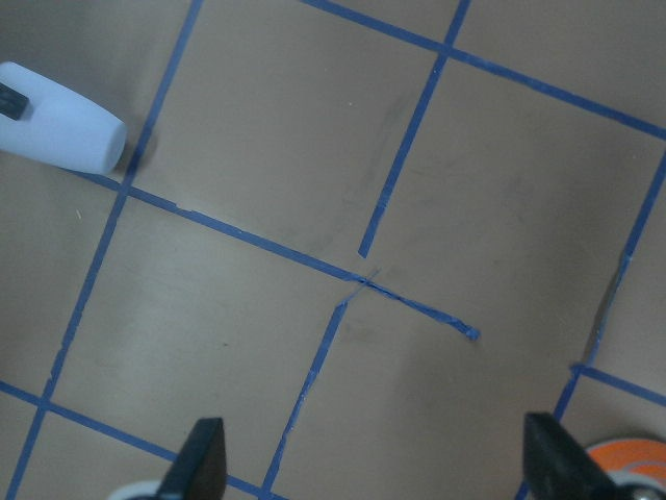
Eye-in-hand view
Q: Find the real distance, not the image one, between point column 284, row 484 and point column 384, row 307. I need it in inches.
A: I get 8.2 in.
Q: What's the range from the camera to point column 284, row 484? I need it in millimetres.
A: It's about 492 mm away.
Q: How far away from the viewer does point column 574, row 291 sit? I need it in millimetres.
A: The camera is 468 mm from point column 574, row 291.
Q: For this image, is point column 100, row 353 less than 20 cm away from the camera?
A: No.
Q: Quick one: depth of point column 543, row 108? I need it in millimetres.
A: Estimated at 461 mm.
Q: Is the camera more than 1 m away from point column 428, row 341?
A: No.
